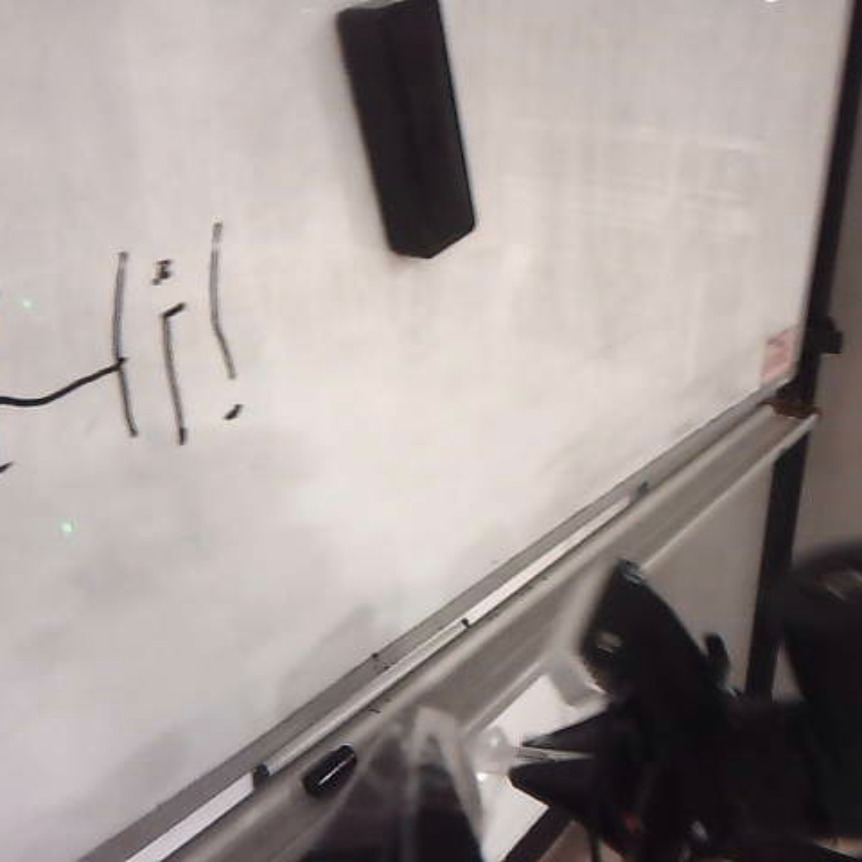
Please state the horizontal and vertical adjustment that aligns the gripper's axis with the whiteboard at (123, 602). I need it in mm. It's 160 millimeters left and 173 millimeters down in the gripper's frame.
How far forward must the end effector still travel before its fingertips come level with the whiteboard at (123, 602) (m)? That'd be 0.227 meters.
